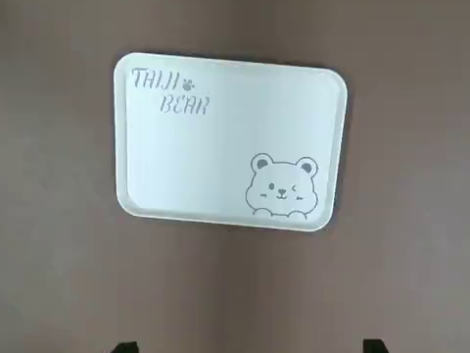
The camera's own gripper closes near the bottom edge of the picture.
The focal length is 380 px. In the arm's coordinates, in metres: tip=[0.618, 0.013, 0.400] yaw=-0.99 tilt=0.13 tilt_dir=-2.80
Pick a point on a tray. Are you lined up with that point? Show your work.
Tray: pixel (230, 141)
Going straight down, the gripper lands at: (279, 180)
Offset right in the picture: about -0.066 m
Offset up in the picture: about 0.056 m
Picture right, in the arm's axes = (cos(yaw), sin(yaw)) = (cos(-0.99), sin(-0.99)) = (0.549, -0.836)
Picture up, in the arm's axes = (-sin(yaw), cos(yaw)) = (0.836, 0.549)
Move = offset right * picture right + offset up * picture up = -0.066 * (0.549, -0.836) + 0.056 * (0.836, 0.549) = (0.011, 0.086) m
Goal = tip + move = (0.618, 0.013) + (0.011, 0.086) = (0.629, 0.099) m
Distance to move = sqrt(0.011^2 + 0.086^2) = 0.087 m
Lined up (within 0.02 m)? 0.087 >= 0.02, so no
